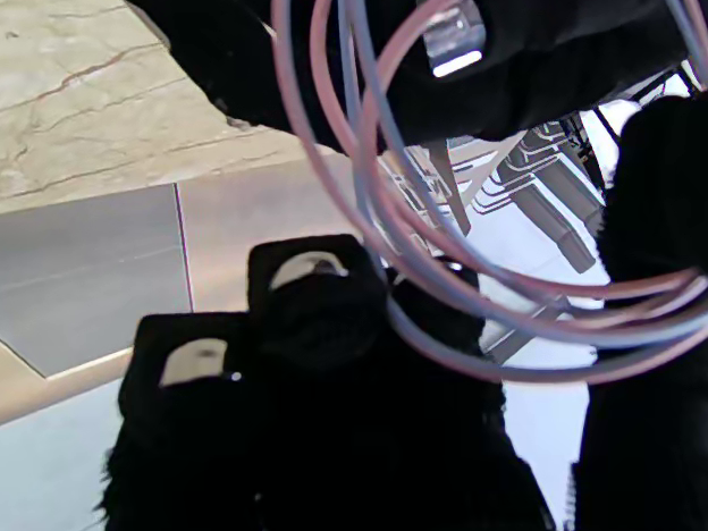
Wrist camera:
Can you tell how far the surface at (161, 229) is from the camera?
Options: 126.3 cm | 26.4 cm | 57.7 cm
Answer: 57.7 cm
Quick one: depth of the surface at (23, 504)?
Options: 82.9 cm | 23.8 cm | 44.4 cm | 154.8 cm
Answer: 44.4 cm
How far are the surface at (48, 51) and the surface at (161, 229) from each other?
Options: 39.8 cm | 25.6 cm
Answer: 25.6 cm
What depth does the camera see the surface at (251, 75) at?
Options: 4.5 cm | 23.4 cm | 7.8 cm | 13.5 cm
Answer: 13.5 cm
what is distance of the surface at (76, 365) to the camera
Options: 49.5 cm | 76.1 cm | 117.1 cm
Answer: 49.5 cm
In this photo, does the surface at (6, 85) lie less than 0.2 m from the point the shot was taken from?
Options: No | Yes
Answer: No
